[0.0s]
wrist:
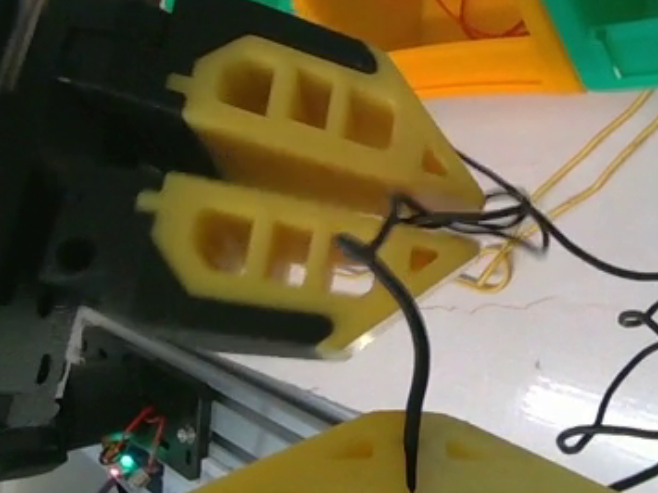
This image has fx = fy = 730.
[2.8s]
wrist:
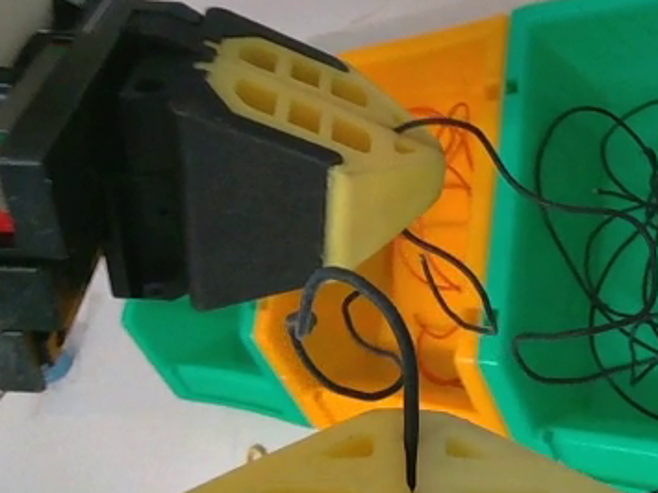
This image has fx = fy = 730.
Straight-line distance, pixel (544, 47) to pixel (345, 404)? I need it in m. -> 0.184 m
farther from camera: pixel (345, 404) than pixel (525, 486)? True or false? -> true
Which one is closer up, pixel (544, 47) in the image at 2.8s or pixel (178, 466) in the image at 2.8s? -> pixel (544, 47) in the image at 2.8s
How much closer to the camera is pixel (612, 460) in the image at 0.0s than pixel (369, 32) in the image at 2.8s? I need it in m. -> 0.151 m
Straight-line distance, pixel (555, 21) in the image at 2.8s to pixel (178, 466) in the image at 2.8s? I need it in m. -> 0.371 m
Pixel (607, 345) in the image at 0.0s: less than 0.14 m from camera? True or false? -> false
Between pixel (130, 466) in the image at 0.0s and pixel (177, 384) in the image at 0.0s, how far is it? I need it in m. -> 0.085 m
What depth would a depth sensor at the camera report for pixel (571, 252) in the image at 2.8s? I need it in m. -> 0.288 m
